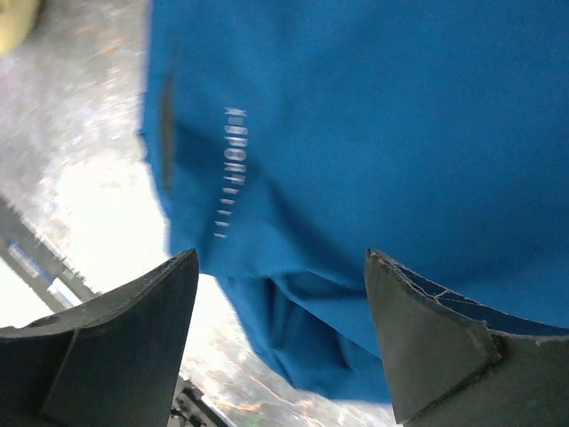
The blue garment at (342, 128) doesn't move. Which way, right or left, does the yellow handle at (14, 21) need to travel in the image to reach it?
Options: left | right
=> right
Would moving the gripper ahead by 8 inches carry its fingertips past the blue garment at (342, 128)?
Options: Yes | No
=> Yes
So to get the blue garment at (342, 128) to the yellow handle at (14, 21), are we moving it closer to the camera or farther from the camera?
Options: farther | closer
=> farther
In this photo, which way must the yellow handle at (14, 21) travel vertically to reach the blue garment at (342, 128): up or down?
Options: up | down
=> down
